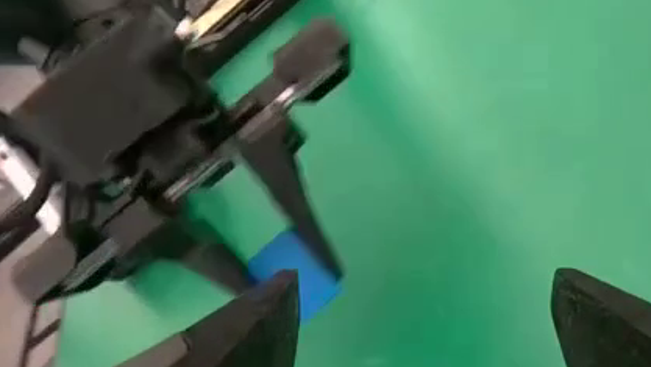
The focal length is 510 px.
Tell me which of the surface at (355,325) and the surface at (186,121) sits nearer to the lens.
surface at (186,121)

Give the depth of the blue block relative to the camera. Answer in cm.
24.2

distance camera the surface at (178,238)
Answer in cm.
23.2

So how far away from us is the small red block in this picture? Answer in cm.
no small red block in this image

